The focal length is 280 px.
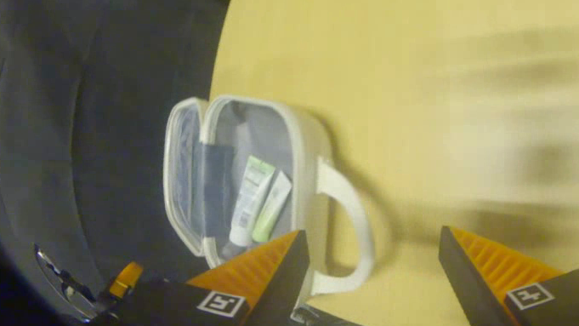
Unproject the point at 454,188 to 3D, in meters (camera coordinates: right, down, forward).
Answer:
(0.126, 0.027, 0.185)

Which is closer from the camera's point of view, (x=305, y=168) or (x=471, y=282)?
(x=471, y=282)

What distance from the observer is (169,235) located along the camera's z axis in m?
0.808

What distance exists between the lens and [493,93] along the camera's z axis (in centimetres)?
15.4

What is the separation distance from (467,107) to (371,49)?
0.383ft

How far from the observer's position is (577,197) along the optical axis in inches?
4.29

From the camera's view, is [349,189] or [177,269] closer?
[349,189]

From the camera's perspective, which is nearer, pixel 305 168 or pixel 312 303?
pixel 305 168

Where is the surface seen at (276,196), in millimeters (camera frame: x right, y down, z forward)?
(-19, 51, 369)

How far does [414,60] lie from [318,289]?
29.1 cm

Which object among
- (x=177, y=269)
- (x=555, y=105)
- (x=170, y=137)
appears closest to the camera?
(x=555, y=105)

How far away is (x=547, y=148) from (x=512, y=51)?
0.091 metres

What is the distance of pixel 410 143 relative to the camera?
0.701 feet

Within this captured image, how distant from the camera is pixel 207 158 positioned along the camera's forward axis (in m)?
0.411

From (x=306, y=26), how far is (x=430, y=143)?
0.761 ft

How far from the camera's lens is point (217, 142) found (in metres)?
0.417

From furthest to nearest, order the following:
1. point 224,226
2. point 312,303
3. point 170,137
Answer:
point 170,137, point 224,226, point 312,303

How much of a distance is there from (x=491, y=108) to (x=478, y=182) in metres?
0.066

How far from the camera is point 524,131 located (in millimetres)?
139

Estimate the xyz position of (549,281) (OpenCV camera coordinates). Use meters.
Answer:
(0.084, 0.056, 0.055)

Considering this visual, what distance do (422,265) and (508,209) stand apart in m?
0.099

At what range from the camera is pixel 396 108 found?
0.221 meters

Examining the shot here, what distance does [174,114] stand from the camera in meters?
0.571
